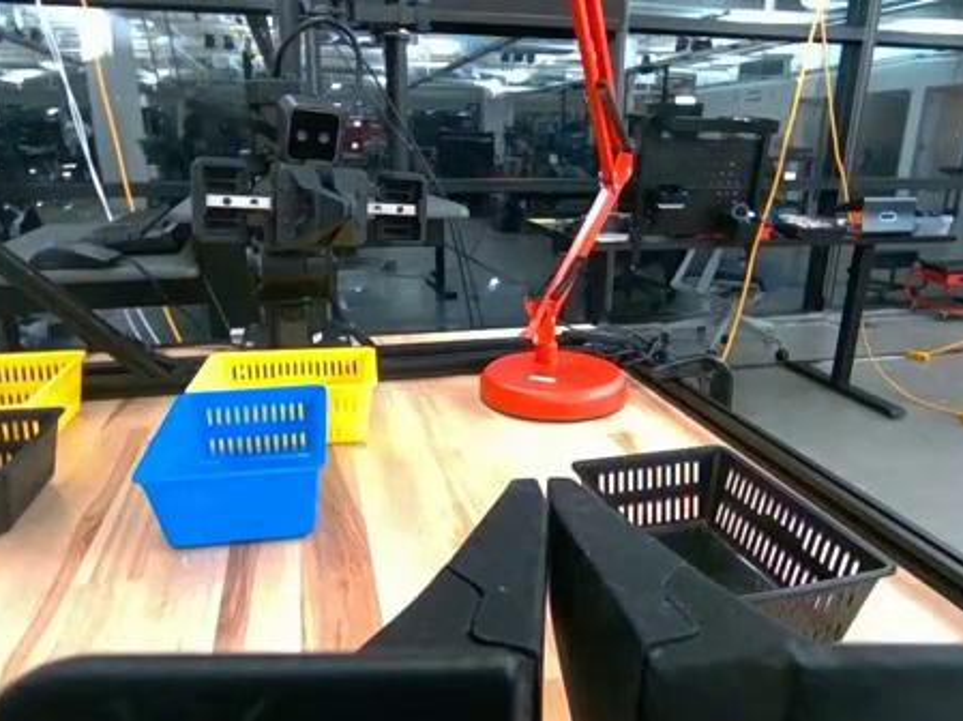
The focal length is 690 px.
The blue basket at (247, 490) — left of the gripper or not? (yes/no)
Yes.
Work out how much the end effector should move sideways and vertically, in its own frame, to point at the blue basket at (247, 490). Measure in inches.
left by 6.3, then down by 6.3
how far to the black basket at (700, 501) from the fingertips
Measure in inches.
15.8
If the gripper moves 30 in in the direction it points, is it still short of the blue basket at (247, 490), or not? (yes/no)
No.
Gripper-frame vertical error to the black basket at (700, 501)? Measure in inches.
down by 7.4
